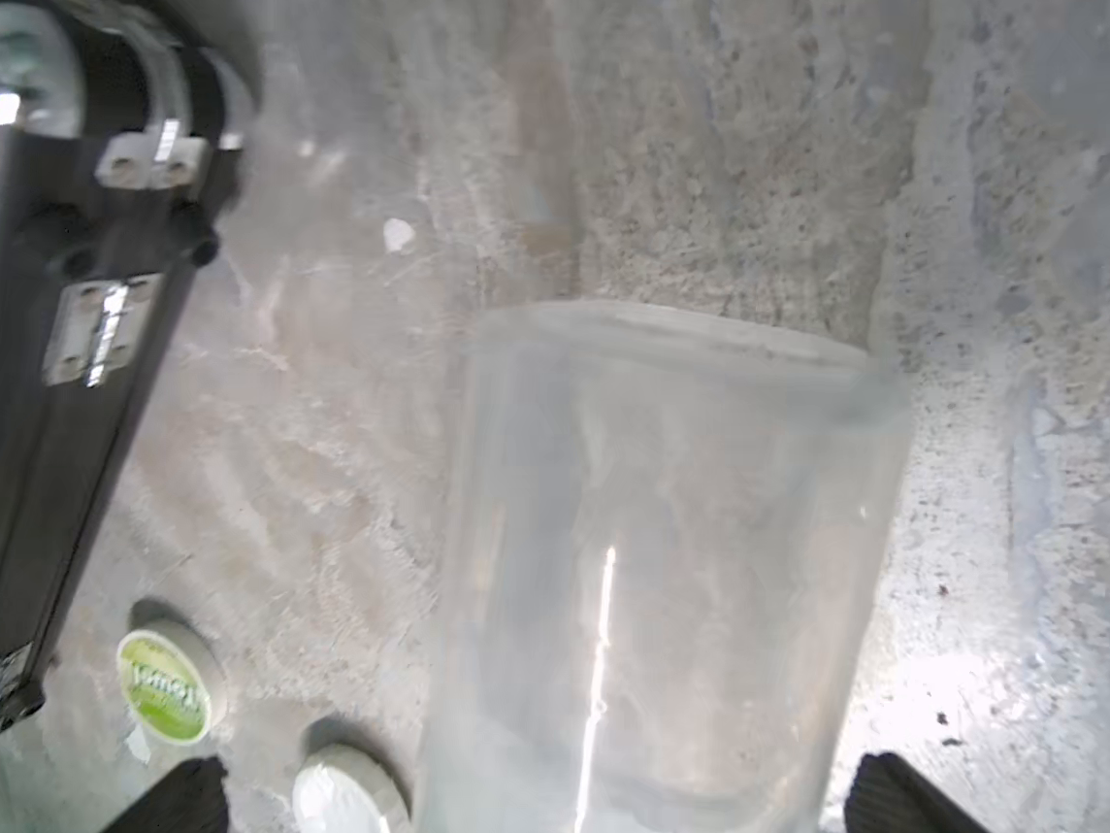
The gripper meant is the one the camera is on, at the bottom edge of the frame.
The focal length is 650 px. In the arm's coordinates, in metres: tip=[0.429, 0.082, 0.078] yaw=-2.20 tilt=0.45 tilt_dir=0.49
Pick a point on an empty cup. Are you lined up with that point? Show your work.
Empty cup: pixel (654, 602)
Spot straight below the gripper: (643, 573)
Gap right in the picture ≈ 0.003 m
Gap up in the picture ≈ -0.006 m
Picture right, in the arm's axes = (cos(yaw), sin(yaw)) = (cos(-2.20), sin(-2.20)) = (-0.589, -0.808)
Picture up, in the arm's axes = (-sin(yaw), cos(yaw)) = (0.808, -0.589)
Move = gap right × picture right + gap up × picture up = 0.003 × (-0.589, -0.808) + (-0.006) × (0.808, -0.589) = (-0.007, 0.001) m
Goal = tip + move = (0.429, 0.082) + (-0.007, 0.001) = (0.422, 0.083) m
Length of the move = √((-0.007)² + 0.001²) = 0.007 m
Lined up (within 0.02 m)? 0.007 < 0.02, so yes
